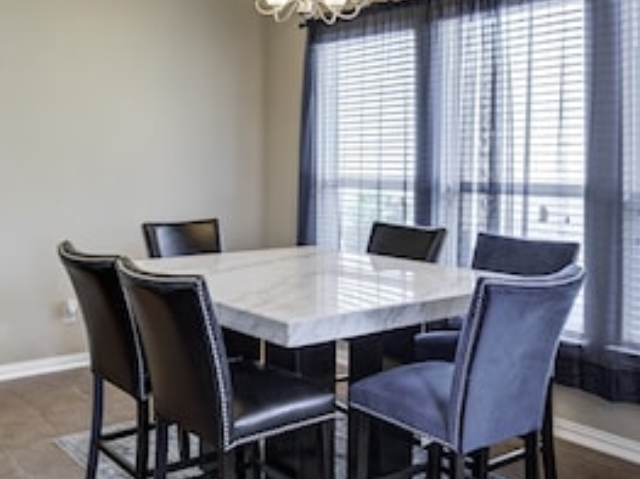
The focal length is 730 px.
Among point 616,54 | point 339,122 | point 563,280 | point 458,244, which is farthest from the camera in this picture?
point 339,122

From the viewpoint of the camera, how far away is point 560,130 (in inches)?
150

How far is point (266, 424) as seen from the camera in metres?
2.42

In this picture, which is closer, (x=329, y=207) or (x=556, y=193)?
(x=556, y=193)

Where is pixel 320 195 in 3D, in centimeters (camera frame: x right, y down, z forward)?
(-3, -32, 520)

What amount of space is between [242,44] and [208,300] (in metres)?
3.61

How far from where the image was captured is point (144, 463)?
2.71 metres

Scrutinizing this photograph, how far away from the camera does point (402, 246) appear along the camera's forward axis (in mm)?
3936

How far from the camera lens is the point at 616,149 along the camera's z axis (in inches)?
143

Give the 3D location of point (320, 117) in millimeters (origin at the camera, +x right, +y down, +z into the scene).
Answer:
(-20, -864, 5138)

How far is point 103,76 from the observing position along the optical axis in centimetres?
459

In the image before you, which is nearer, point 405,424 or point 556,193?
point 405,424

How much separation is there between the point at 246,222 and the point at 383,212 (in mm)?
1236

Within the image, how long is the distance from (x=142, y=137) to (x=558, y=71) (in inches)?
102

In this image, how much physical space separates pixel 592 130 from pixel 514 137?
39cm

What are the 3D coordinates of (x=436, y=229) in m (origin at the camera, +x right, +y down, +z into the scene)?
(0.55, -0.07, 3.81)

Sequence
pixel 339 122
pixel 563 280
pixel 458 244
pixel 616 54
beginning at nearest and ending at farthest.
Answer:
1. pixel 563 280
2. pixel 616 54
3. pixel 458 244
4. pixel 339 122

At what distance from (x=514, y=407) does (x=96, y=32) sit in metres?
3.40

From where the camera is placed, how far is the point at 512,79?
3953 millimetres

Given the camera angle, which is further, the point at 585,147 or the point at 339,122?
the point at 339,122

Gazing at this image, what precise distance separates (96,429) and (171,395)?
28.8 inches

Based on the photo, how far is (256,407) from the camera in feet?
7.96

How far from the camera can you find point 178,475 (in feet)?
10.7
